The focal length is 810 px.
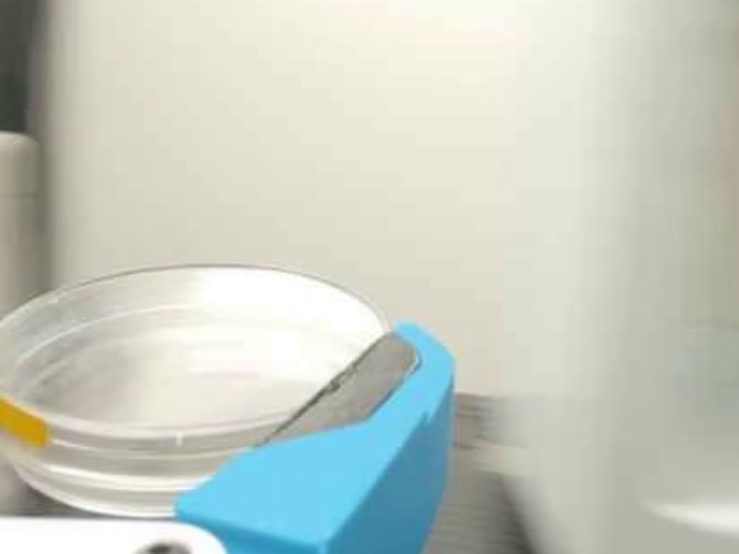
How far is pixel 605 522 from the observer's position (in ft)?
1.003

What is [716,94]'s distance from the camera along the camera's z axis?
54.8cm

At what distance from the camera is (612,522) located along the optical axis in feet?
1.001

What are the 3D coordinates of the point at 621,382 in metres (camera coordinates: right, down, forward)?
(0.094, 0.039, 0.297)

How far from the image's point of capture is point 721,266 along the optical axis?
0.562m

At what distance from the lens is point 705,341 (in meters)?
0.569

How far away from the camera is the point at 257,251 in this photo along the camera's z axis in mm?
1037

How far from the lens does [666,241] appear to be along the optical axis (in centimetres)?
28.4

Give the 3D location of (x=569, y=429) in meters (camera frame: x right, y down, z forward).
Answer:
(0.087, 0.066, 0.348)

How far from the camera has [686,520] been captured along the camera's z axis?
0.301 m

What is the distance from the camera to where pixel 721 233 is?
0.559m
